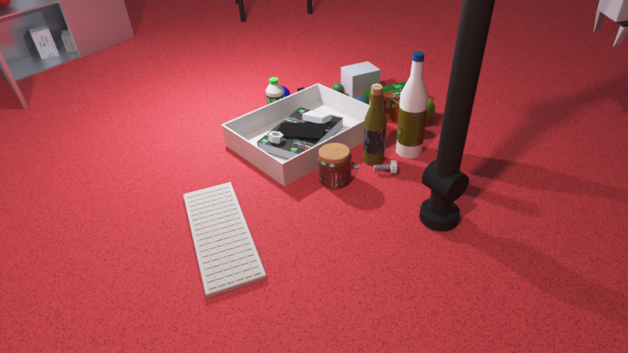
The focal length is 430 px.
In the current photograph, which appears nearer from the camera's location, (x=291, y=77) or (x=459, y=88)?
(x=459, y=88)

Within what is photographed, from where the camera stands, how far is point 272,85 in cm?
144.1

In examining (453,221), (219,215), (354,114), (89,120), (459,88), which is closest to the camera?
(459,88)

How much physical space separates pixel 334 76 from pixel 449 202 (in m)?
0.92

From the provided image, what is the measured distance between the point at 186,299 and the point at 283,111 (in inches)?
29.99

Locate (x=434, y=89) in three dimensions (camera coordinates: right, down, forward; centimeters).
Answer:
(45.2, -32.6, 160.7)

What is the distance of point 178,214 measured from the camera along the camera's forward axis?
3.621 feet

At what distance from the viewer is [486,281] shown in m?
0.89

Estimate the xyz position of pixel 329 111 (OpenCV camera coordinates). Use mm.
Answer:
(53, -226, 1501)

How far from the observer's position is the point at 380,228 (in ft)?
3.37

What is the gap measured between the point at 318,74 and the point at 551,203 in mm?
1024

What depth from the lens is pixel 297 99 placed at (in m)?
1.48

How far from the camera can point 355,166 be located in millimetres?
1233

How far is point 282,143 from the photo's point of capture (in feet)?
4.22

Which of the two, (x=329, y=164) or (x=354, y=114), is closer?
(x=329, y=164)

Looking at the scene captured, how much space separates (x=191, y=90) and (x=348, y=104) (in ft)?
2.17

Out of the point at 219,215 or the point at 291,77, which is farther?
the point at 291,77

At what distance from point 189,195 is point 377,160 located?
1.722 feet

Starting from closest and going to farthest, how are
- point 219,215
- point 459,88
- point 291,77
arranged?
point 459,88 < point 219,215 < point 291,77

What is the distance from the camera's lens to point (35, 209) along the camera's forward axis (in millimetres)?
1147

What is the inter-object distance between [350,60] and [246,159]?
32.26 inches

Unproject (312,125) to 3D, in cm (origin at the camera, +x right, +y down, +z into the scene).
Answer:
(-0.3, -15.6, 132.0)

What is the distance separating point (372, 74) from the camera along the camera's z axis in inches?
60.93
